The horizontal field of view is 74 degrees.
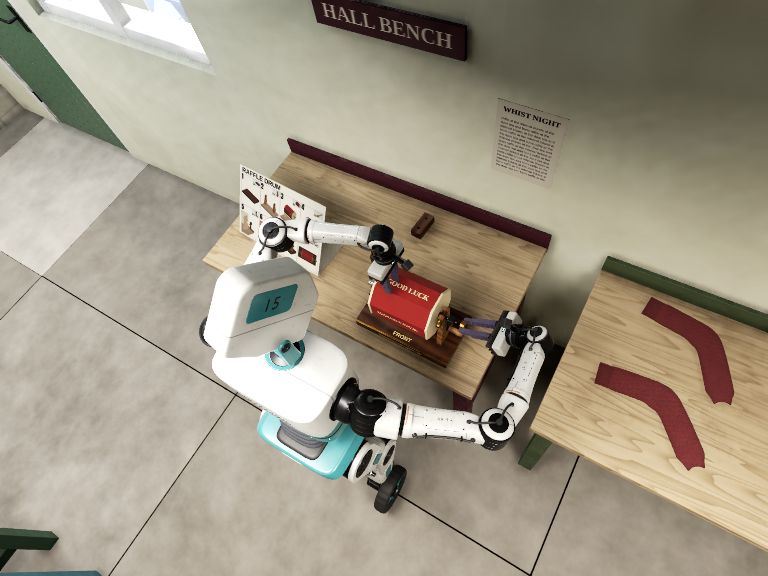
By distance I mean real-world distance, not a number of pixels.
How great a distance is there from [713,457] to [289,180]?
1.826 m

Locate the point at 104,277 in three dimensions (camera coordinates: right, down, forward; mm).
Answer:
(-1707, -64, 3084)

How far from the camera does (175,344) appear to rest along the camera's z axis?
9.185 ft

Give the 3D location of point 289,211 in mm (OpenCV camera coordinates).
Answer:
(-350, -284, 1873)

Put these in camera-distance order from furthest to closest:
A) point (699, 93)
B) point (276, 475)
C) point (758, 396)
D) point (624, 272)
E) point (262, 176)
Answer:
point (276, 475) → point (262, 176) → point (624, 272) → point (758, 396) → point (699, 93)

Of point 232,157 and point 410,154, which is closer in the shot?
point 410,154

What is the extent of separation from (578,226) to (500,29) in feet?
2.394

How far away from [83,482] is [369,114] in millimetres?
2244

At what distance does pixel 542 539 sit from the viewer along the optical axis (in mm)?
2129

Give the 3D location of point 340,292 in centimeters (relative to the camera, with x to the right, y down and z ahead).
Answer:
(-16.4, 1.7, 189.8)

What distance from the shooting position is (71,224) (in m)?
3.329

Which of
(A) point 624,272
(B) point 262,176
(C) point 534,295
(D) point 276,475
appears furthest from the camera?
(D) point 276,475

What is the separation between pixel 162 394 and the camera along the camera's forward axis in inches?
104.98

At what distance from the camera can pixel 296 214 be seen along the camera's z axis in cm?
185.9

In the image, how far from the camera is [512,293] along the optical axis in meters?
1.806

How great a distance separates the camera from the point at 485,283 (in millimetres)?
1839

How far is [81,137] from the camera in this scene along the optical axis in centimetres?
373.0

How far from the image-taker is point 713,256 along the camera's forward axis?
1.511m

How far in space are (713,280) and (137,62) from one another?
8.428 ft

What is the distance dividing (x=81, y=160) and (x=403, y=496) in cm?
320.5

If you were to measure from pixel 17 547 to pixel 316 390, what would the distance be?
1.942 metres

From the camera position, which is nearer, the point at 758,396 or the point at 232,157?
the point at 758,396

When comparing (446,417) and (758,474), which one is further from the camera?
(758,474)
